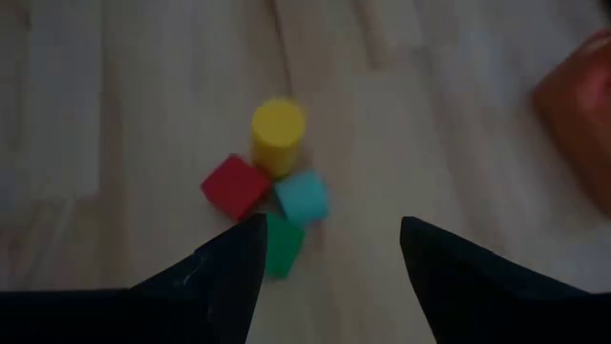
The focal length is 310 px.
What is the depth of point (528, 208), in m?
0.249
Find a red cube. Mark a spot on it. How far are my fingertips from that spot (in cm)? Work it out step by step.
Where the fingertips would meet: pixel (339, 227), depth ≈ 10.9 cm
Red cube: pixel (234, 186), depth ≈ 18.4 cm
Ahead = object depth - fingertip depth = 18.4 - 10.9 = 7.5 cm
Right of the fingertips ≈ -5.5 cm
Down from the fingertips ≈ -1.1 cm
Distance = √(ahead² + right² + down²) = √(7.5² + (-5.5)² + (-1.1)²) = 9.4 cm
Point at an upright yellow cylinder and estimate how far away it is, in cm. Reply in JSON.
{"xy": [278, 136], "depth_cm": 16.6}
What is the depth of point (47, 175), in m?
0.197
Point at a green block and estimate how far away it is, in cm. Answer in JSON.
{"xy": [284, 245], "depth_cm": 18.4}
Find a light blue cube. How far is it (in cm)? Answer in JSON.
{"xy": [303, 197], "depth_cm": 20.1}
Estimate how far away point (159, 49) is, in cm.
23.8
